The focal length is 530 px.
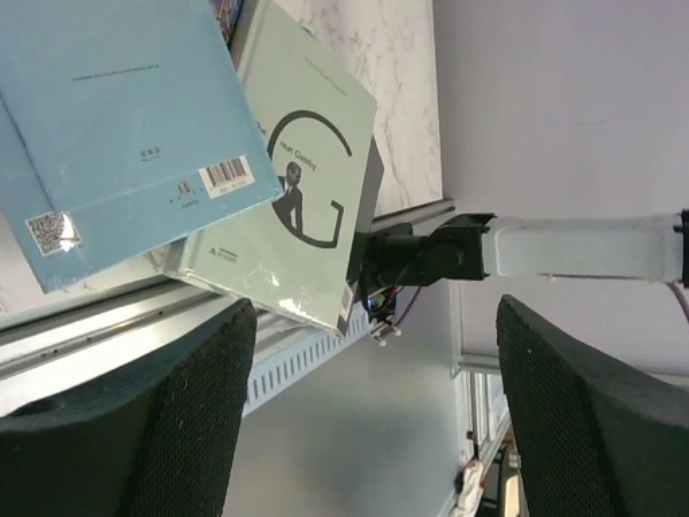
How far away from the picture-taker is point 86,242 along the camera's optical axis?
27.7 centimetres

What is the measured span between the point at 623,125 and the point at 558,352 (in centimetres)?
78.4

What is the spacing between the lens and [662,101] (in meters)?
0.719

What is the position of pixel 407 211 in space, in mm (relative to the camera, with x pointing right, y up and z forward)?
(92, 68, 756)

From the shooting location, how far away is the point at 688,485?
54 millimetres

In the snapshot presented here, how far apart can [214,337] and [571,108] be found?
0.808m

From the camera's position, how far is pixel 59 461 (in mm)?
62

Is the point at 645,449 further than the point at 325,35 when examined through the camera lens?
No

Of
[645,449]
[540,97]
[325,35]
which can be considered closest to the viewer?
[645,449]

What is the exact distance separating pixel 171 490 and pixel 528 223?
0.508 metres

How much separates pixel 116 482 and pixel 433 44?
2.837ft

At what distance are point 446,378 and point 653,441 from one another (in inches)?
34.09

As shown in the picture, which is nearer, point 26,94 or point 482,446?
point 26,94

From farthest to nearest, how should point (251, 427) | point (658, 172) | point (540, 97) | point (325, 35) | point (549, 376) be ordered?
point (540, 97) > point (658, 172) > point (325, 35) > point (251, 427) > point (549, 376)

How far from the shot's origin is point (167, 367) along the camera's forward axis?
0.098 meters

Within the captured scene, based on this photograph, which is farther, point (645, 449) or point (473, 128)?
point (473, 128)

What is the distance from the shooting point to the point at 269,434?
0.493 metres

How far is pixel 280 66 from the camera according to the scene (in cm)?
38.7

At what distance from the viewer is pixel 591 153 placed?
30.88 inches

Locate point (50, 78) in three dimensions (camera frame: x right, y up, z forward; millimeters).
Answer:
(-147, 90, 268)

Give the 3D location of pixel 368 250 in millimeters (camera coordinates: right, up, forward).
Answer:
(29, 10, 624)

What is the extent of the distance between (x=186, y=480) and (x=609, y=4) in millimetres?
859

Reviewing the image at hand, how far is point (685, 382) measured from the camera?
77.1cm
